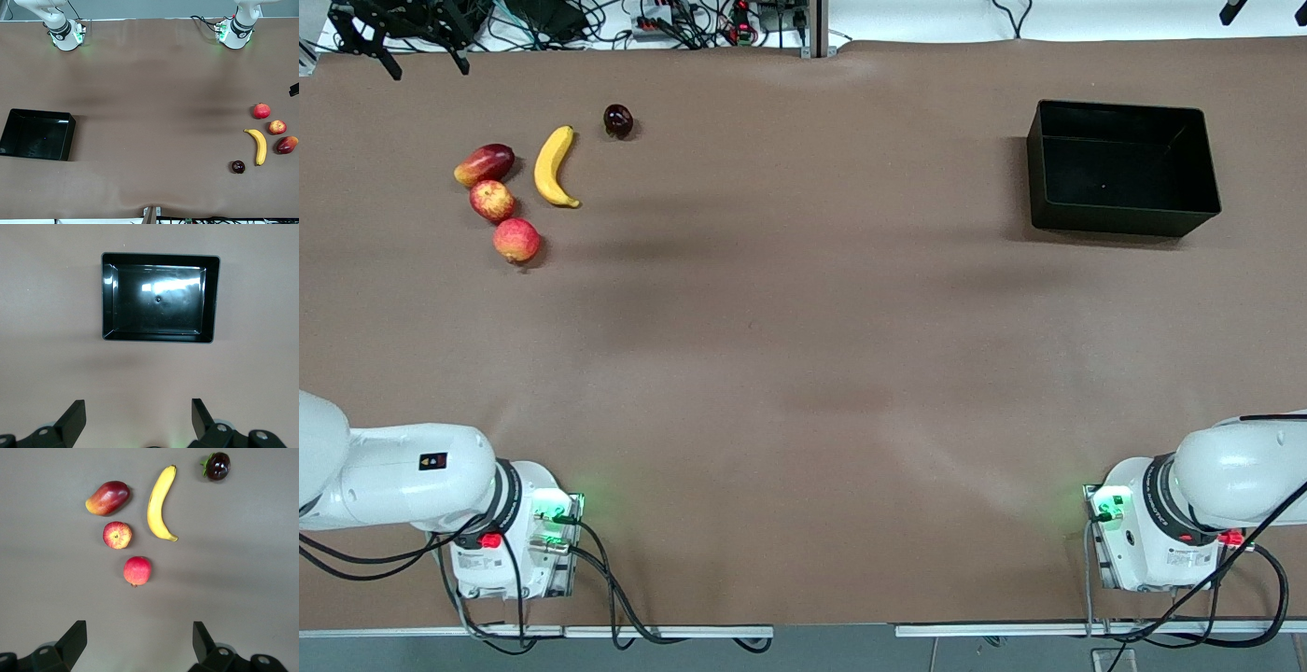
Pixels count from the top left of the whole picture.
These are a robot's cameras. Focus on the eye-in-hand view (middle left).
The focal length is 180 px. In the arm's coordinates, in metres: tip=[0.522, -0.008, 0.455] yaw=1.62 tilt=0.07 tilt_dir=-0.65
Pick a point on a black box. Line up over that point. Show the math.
Black box: pixel (158, 255)
Where the gripper would land: (151, 331)
Gap right in the image ≈ 0.024 m
Gap up in the image ≈ 0.220 m
Image right, in the arm's axes = (cos(yaw), sin(yaw)) = (cos(1.62), sin(1.62)) = (-0.049, 0.999)
Image up, in the arm's axes = (-sin(yaw), cos(yaw)) = (-0.999, -0.049)
Move = gap right × image right + gap up × image up = 0.024 × (-0.049, 0.999) + 0.220 × (-0.999, -0.049) = (-0.221, 0.013) m
Target = tip + move = (0.522, -0.008) + (-0.221, 0.013) = (0.301, 0.005) m
Distance to move = √((-0.221)² + 0.013²) = 0.221 m
Already lined up (within 0.02 m)? 0.221 ≥ 0.02, so no
